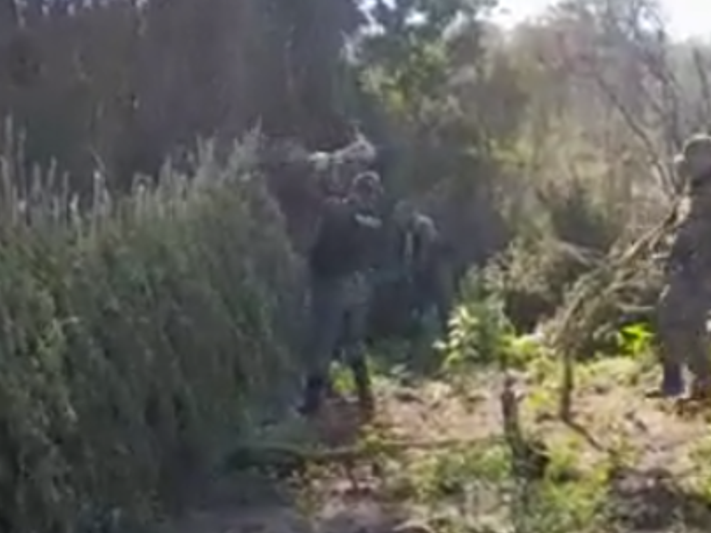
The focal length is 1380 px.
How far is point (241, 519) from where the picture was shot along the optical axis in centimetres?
358

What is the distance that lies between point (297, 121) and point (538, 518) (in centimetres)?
369

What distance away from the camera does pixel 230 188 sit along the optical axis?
4209 mm

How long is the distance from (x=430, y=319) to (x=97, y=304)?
3.92 metres

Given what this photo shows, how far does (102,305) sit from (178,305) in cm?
51

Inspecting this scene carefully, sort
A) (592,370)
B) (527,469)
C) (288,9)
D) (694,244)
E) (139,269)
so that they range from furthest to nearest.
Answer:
(288,9) > (592,370) > (694,244) > (527,469) > (139,269)

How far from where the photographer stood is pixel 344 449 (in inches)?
169

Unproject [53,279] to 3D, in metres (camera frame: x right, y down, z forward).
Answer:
(-0.54, 0.02, 2.47)

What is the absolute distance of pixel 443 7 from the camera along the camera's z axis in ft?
27.2

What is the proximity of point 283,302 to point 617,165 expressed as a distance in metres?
3.19

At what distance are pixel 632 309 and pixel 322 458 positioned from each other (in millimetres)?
1343

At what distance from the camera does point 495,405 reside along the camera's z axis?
4956 millimetres

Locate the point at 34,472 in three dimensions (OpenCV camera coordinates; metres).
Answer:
(-0.47, 0.30, 2.02)

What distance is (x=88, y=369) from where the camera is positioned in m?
2.50

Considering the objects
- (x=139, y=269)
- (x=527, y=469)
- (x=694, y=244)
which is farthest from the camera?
(x=694, y=244)

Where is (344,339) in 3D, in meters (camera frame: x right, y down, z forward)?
(-0.04, 0.27, 5.07)

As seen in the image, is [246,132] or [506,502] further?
[246,132]

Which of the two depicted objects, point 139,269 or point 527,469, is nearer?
point 139,269

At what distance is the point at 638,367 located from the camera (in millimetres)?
5226

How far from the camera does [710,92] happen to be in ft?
20.7

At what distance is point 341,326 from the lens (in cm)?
495

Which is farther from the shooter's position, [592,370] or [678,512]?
[592,370]

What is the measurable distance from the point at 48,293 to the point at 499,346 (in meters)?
3.45
